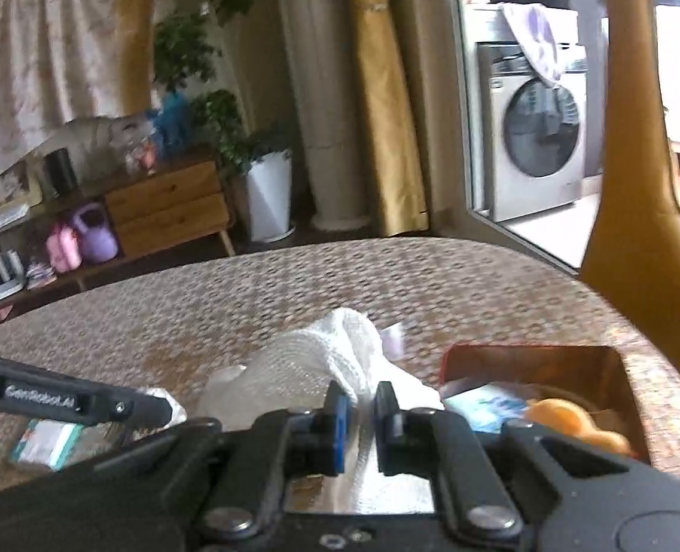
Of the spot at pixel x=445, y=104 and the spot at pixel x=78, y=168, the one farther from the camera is the spot at pixel x=78, y=168.
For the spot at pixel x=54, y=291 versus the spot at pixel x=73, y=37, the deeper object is the spot at pixel x=54, y=291.
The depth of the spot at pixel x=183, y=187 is 6 ft.
